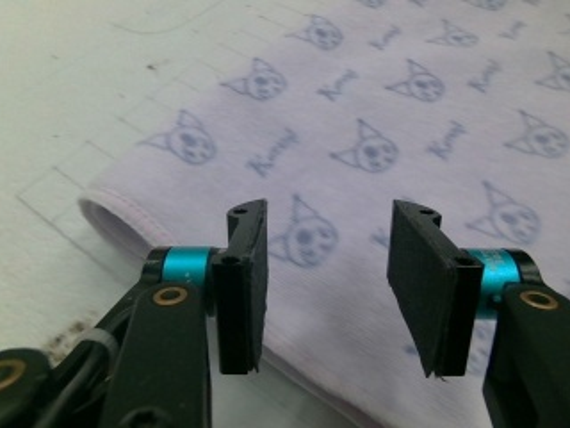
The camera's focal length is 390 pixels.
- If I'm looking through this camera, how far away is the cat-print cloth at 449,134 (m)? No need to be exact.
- 0.19 m
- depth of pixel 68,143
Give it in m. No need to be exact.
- 0.18 m
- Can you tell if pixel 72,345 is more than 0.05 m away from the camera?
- yes
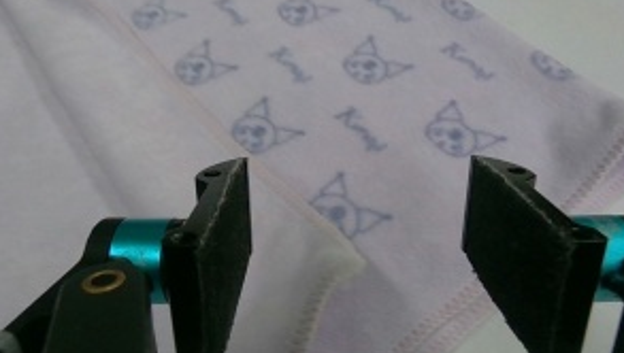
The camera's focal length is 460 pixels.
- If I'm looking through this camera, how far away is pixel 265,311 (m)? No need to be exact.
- 0.16 m
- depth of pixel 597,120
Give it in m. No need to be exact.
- 0.19 m
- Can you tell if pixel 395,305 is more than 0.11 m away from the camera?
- yes
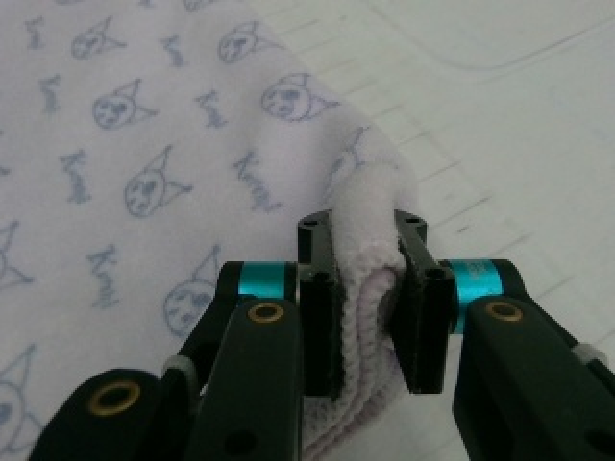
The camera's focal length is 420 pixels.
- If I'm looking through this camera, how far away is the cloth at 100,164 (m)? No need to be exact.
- 0.17 m
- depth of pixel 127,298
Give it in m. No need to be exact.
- 0.14 m
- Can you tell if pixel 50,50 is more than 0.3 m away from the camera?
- no
